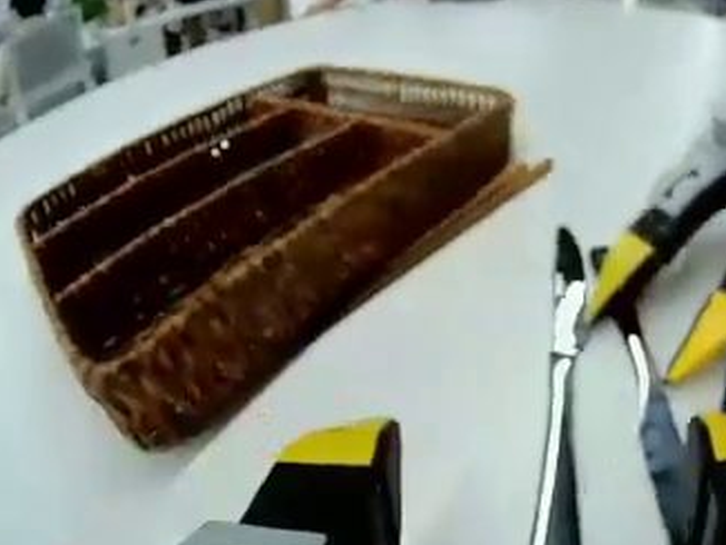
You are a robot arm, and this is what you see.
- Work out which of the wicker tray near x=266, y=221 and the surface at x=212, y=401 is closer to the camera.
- The surface at x=212, y=401 is closer.
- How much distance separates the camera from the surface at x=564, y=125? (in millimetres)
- 401mm from the camera.
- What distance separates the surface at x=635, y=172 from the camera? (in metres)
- 0.319m, roughly.
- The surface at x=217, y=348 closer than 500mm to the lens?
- yes
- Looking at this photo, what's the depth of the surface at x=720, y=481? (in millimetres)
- The depth is 65mm.
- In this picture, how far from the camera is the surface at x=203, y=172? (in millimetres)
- It's 346mm away.
